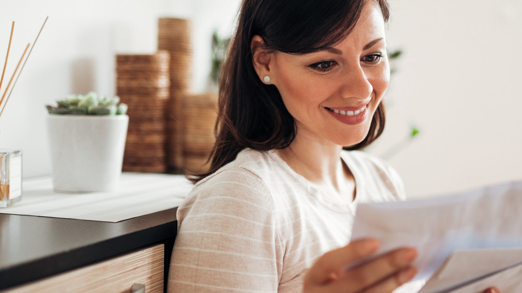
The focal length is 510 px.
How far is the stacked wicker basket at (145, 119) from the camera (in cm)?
149.3
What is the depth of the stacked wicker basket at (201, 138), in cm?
161.8
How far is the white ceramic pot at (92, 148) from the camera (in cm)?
110.6
